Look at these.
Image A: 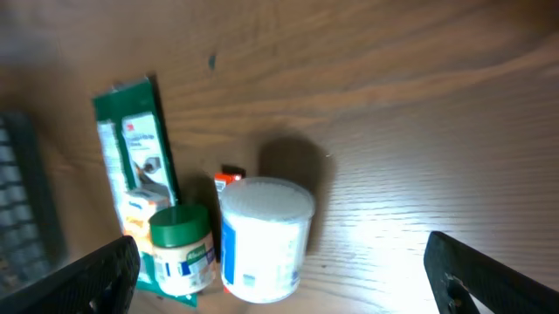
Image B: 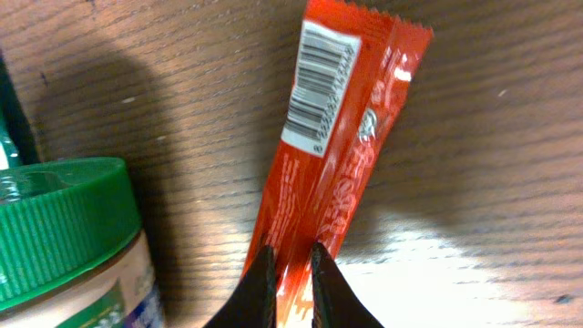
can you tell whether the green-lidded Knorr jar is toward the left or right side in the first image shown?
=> left
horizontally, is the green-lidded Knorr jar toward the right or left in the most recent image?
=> left
